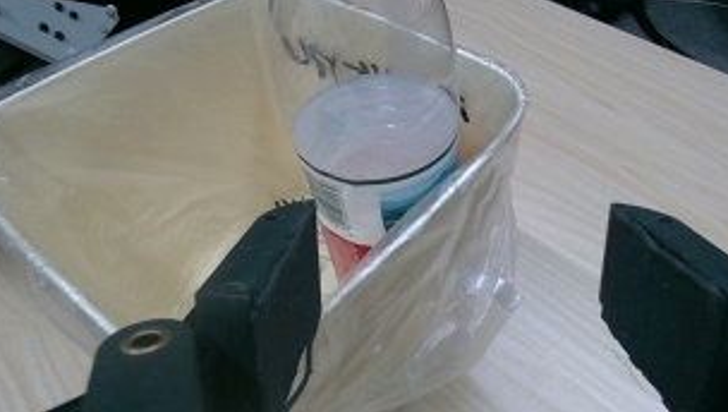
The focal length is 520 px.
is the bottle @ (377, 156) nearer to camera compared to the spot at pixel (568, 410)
Yep.
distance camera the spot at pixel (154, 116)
Around 24.9 centimetres.
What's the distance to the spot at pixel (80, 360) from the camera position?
Around 28.8 centimetres.
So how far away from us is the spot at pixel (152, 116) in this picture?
Around 24.8 centimetres.
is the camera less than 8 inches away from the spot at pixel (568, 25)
Nope.
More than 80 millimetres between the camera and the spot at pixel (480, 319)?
Yep.
